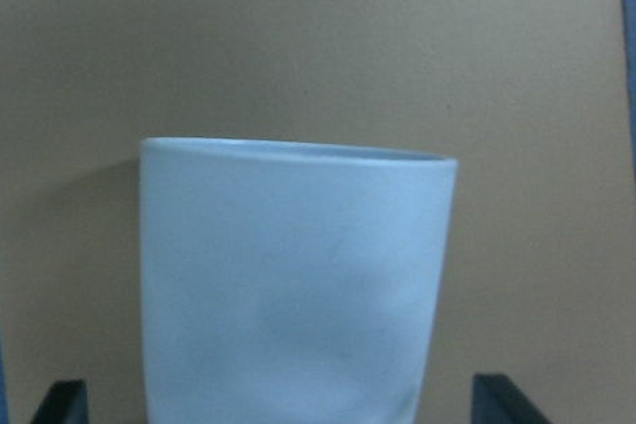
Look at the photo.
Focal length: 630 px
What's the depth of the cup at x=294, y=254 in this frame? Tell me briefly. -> 0.172 m.
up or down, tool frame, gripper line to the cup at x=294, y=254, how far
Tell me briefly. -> 0.033 m up relative to the gripper axis.
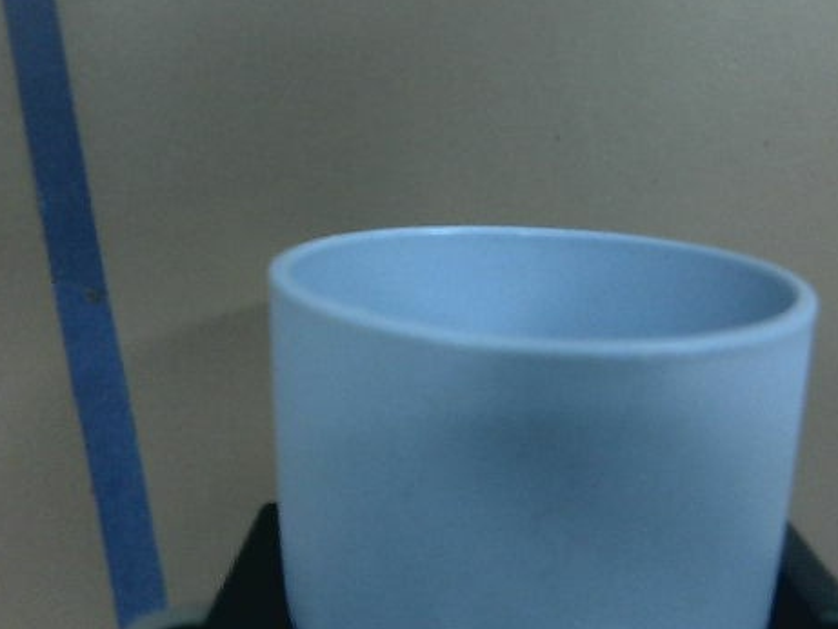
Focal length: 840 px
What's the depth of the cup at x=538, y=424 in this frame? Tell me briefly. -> 0.101 m.
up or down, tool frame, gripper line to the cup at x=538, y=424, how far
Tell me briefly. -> 0.040 m up relative to the gripper axis.
